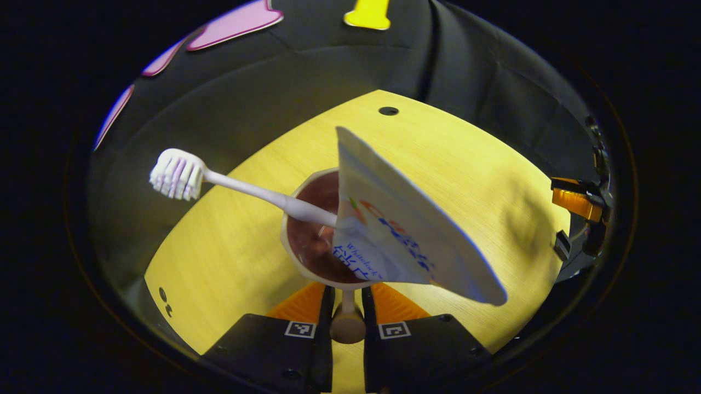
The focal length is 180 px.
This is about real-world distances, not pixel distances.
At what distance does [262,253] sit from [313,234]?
0.168 meters

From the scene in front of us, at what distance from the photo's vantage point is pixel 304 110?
327mm

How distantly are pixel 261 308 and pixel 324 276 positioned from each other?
19.8cm

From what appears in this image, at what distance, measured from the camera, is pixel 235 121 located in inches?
8.94

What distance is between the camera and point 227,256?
0.221 metres

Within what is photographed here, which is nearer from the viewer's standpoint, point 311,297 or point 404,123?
point 311,297

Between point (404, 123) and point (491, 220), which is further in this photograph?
point (404, 123)

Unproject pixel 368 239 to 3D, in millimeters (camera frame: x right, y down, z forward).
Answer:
(7, 16, 63)

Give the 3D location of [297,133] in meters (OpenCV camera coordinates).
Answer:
(-0.115, -0.168, 0.349)

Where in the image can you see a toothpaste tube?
[400,230]

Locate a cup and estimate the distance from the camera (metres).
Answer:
(306, 241), 0.098 metres

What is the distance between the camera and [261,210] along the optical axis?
259 millimetres

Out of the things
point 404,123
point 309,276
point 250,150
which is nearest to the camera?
point 309,276

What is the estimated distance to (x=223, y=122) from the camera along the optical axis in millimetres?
210

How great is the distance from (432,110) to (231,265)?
572 millimetres

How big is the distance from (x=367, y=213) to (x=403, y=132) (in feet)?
1.087

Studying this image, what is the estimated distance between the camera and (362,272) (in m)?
0.070

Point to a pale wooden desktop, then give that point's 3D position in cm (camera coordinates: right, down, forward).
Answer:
(465, 164), at (22.0, -7.9, 27.4)

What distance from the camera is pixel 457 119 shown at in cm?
34.0

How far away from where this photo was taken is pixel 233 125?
0.231 metres

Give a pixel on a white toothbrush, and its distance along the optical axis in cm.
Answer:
(252,190), 7.7 cm
